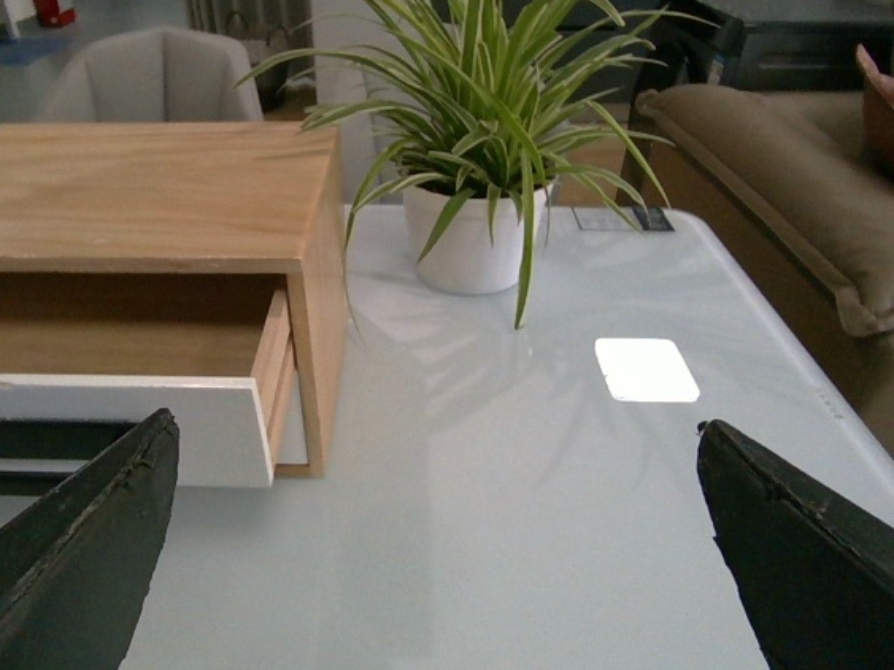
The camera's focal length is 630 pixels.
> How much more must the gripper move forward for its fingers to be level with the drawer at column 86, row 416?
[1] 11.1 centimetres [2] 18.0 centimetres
2
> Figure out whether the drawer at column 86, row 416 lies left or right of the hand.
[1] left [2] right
1
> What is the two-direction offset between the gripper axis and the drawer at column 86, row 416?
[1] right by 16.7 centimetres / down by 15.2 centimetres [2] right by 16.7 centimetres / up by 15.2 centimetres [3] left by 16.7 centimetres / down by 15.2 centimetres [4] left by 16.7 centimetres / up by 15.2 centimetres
3
